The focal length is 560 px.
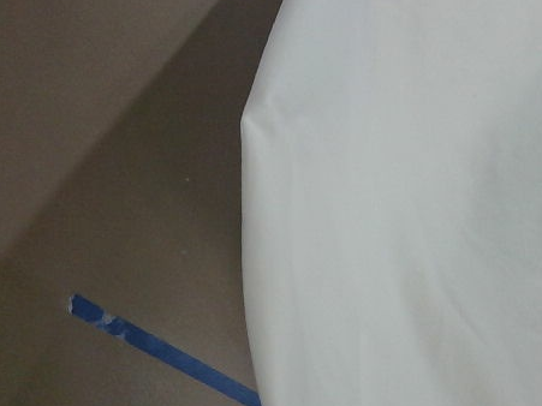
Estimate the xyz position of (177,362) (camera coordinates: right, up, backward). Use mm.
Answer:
(-52, -88, -307)

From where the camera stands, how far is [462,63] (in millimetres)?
338

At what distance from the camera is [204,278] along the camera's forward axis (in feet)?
1.002

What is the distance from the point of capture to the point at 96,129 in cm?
26.9

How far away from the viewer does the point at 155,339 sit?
29.9 centimetres

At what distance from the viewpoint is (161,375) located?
0.306 meters

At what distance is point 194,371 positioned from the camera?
31.2cm

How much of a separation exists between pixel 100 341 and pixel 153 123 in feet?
0.385

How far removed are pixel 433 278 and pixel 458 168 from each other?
68mm

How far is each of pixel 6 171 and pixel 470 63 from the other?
0.266 meters

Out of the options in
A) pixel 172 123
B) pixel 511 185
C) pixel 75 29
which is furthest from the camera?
pixel 511 185

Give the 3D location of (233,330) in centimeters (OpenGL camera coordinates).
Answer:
(-2.1, -7.3, -31.8)

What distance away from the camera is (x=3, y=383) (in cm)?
27.4

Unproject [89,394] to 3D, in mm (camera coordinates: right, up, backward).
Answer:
(-96, -102, -293)

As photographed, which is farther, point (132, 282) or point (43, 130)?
point (132, 282)

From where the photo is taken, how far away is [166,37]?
0.901 feet

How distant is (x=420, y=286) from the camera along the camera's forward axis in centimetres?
32.7

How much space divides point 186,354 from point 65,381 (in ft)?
0.212

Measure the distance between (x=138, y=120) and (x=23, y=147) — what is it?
0.056 m

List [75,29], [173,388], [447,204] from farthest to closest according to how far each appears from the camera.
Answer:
[447,204] → [173,388] → [75,29]

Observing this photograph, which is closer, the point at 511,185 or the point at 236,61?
the point at 236,61

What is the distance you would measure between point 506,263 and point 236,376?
0.186 m
